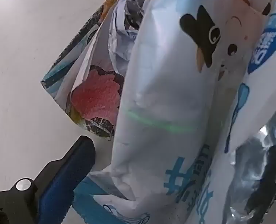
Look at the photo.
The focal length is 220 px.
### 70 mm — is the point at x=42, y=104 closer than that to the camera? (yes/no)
no

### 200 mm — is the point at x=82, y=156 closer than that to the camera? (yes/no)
yes

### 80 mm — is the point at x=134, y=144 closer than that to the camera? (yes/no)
yes

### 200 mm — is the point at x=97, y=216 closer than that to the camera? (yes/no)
yes

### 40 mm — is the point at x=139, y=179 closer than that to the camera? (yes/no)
no

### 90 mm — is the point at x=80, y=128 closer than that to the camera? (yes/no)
no

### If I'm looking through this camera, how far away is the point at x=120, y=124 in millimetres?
Depth: 65 mm.

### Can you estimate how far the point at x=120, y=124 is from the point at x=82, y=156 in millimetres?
Around 47 mm, point to point.

